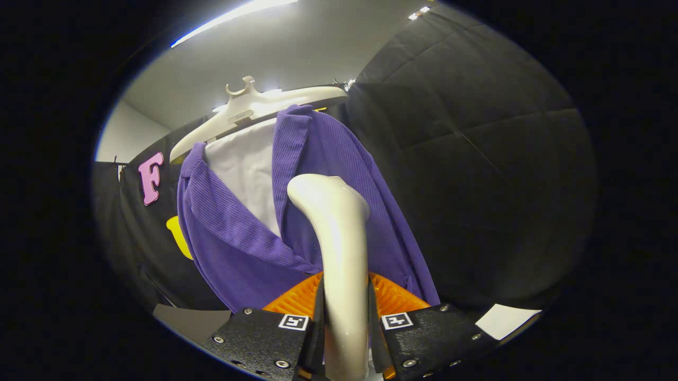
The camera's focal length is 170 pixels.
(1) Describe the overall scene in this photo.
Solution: A purple garment with a pale inside hangs in front of dark fabric, while a gripper holds a smooth, curved cream-coloured object in front of it. A pink letter and part of a yellow shape show on the left, and bright lights are visible on the ceiling.
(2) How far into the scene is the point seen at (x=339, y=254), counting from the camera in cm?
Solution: 10.7
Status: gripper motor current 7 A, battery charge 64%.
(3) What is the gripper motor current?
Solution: 7 A
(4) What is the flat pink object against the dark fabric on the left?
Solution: A letter F
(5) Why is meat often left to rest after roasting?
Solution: Resting helps the meat keep more of its juices when it is cut.
